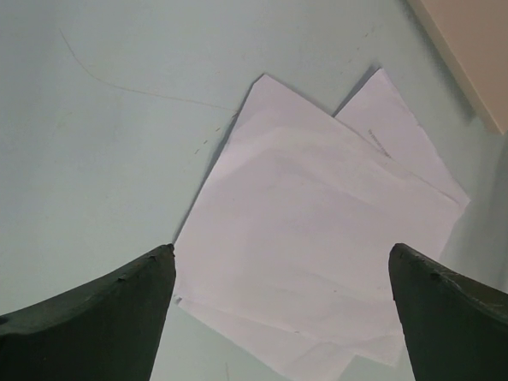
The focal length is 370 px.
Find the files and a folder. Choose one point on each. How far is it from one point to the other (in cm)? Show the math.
Files: pixel (321, 232), depth ≈ 37.6 cm
Folder: pixel (500, 44), depth ≈ 39.6 cm
Offset in the image plane ≈ 28.3 cm
Depth offset = 39.6 − 37.6 = 2.0 cm
Straight-line distance = √(offset in the image plane² + depth offset²) = √(28.3² + 2.0²) = 28.4 cm
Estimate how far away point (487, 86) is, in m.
0.394
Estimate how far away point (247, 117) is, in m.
0.323
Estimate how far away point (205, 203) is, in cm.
32.3
